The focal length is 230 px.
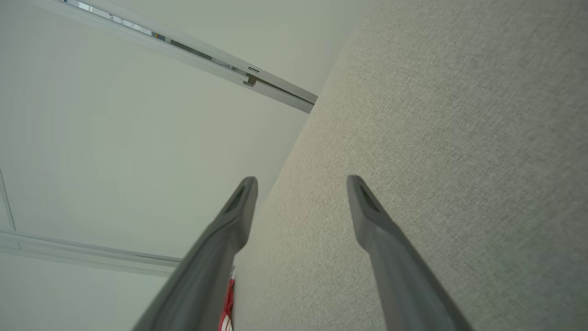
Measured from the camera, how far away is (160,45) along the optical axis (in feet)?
2.197

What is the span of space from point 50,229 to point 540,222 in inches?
59.70

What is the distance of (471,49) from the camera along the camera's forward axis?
0.174 m

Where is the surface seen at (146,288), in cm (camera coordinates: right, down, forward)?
(-67.3, 56.2, 100.9)

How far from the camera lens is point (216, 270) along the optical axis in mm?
68

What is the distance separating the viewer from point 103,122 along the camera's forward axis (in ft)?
2.497

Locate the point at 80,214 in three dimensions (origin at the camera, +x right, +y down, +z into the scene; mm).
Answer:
(-921, 211, 943)

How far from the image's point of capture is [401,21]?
0.879ft

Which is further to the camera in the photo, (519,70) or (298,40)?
(298,40)

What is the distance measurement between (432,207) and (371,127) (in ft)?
0.376

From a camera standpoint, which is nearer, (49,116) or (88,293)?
(49,116)

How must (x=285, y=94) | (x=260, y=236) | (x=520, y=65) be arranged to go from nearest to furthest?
(x=520, y=65) → (x=260, y=236) → (x=285, y=94)

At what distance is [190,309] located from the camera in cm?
5.5

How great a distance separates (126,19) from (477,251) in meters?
0.901

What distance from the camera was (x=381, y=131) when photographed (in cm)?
24.1

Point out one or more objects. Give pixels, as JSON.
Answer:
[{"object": "garment", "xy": [226, 312]}]

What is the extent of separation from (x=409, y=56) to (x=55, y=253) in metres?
1.516

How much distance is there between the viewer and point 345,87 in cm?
34.8
